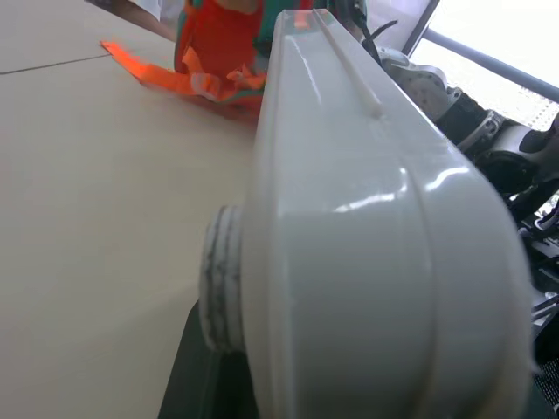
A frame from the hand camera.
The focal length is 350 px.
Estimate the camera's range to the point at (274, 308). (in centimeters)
about 5.2 centimeters

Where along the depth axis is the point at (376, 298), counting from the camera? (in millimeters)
about 52 millimeters

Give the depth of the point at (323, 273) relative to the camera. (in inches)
about 2.0 inches

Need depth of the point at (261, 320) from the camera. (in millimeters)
about 53 millimeters

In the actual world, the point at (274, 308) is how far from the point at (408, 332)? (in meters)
about 0.020 meters

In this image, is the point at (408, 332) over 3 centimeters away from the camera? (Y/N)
Y

